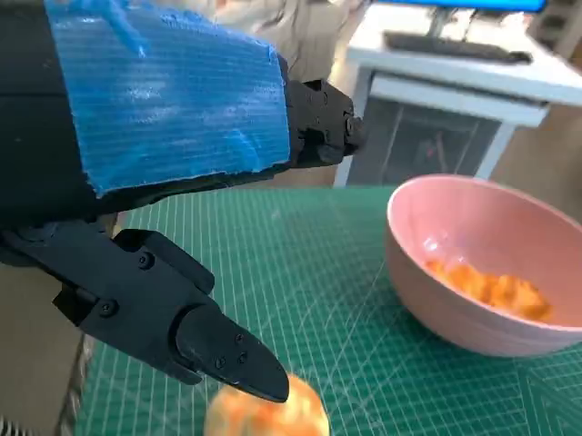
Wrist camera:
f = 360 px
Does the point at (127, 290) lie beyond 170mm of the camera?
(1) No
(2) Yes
1
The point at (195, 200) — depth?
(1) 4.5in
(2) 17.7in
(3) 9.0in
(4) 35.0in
2
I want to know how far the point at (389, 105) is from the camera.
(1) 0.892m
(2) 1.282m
2
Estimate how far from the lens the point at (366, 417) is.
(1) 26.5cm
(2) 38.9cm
1
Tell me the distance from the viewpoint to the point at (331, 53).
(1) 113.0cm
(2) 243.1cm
2
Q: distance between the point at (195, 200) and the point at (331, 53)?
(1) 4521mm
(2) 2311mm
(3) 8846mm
2
